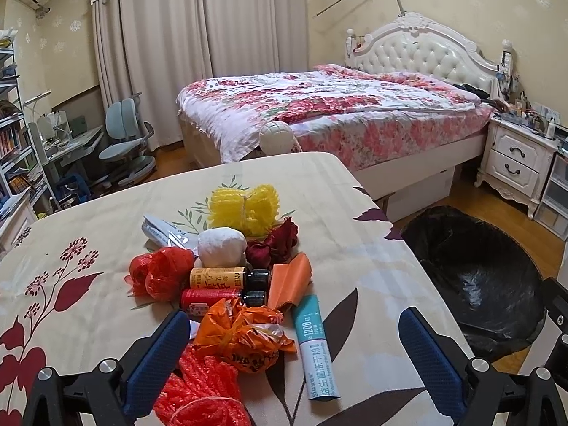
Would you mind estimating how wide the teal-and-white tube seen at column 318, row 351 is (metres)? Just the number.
0.020
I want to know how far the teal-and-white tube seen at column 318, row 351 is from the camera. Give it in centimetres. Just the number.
16.4
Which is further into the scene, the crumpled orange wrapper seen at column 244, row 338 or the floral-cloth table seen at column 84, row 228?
floral-cloth table
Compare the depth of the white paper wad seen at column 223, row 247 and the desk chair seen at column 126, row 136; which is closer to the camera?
white paper wad
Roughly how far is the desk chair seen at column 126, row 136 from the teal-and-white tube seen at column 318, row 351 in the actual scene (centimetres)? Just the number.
265.7
